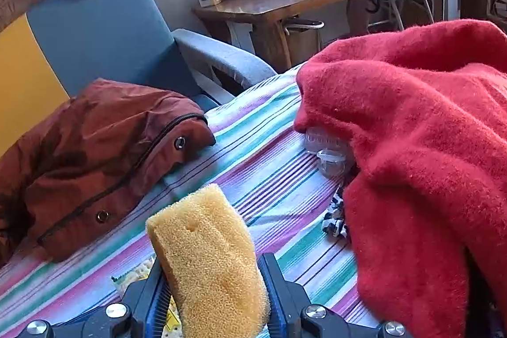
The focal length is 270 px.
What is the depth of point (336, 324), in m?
0.07
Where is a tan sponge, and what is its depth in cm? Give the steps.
Position in the image: (199, 238)
Opposite edges: (170, 286), (255, 258)
Size in pixels = sqrt((255 - 170)^2 + (286 - 258)^2) = 89 px
Real size ≈ 2.8 cm
Depth = focal length * real size / size in pixels = 270 * 2.8 / 89 = 8.5 cm
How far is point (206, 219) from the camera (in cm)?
9.2
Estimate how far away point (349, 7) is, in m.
0.76
